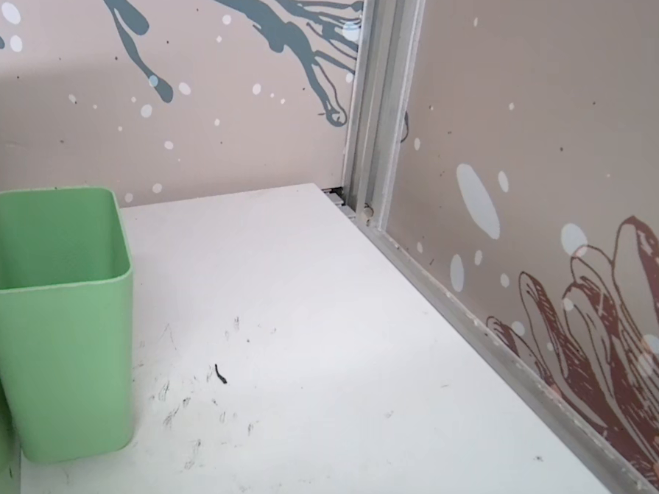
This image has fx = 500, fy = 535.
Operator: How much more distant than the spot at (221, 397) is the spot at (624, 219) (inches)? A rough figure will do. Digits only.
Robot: 2
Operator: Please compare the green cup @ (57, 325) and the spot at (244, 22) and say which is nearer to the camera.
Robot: green cup @ (57, 325)
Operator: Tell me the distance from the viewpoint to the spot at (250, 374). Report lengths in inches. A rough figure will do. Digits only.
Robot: 11
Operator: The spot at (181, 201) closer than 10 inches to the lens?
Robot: nope
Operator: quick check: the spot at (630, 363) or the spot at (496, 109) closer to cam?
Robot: spot at (630, 363)
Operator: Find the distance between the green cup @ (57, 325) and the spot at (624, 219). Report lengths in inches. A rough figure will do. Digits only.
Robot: 12
